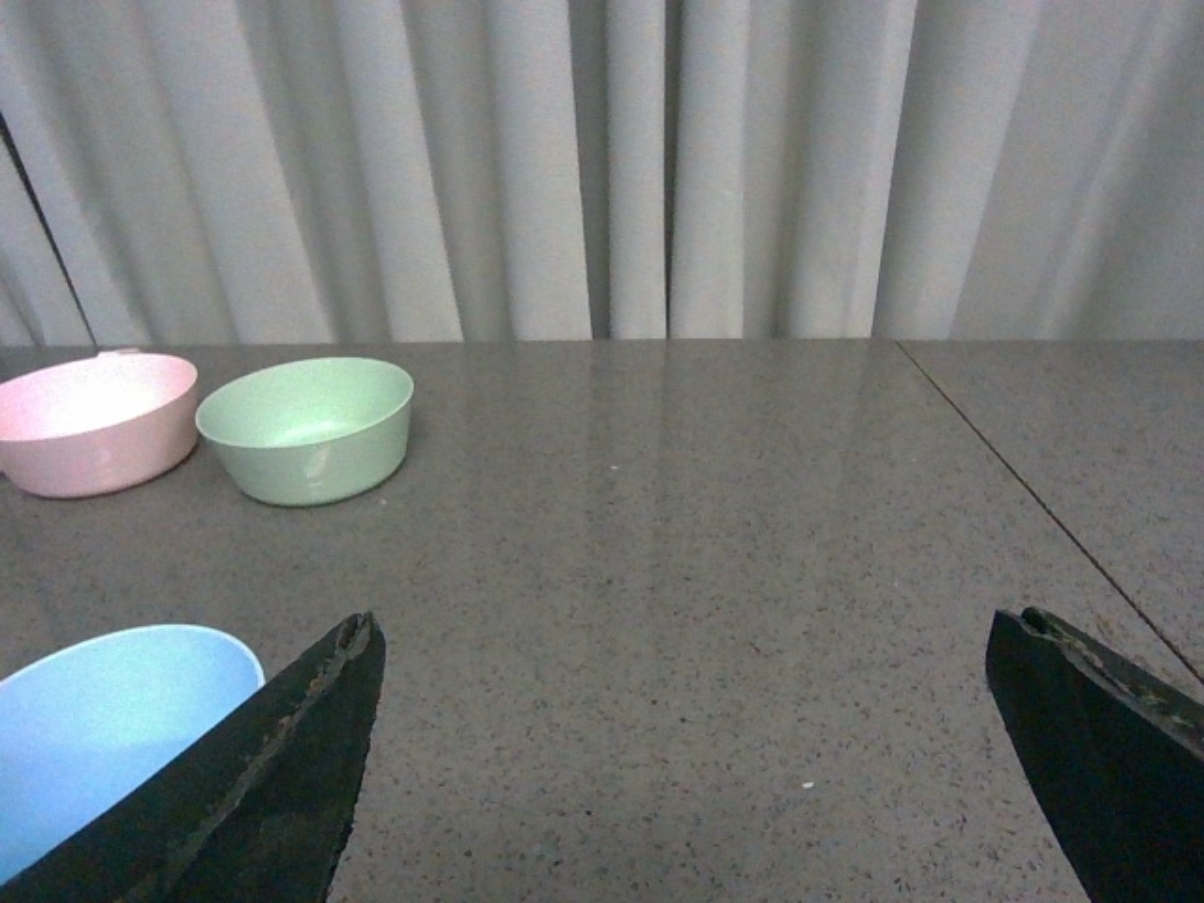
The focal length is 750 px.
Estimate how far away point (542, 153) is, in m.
0.57
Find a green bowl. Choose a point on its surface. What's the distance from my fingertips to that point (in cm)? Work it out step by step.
Where the fingertips would meet: pixel (661, 628), depth ~ 10.0 cm
Green bowl: pixel (335, 446), depth ~ 39.0 cm
Forward = object depth - fingertip depth = 39.0 - 10.0 = 29.0 cm
Right of the fingertips ~ -14.7 cm
Down from the fingertips ~ -3.0 cm
Straight-line distance = sqrt(forward**2 + right**2 + down**2) = sqrt(29.0**2 + (-14.7)**2 + (-3.0)**2) = 32.7 cm
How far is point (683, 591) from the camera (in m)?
0.35
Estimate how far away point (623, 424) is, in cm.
49.9
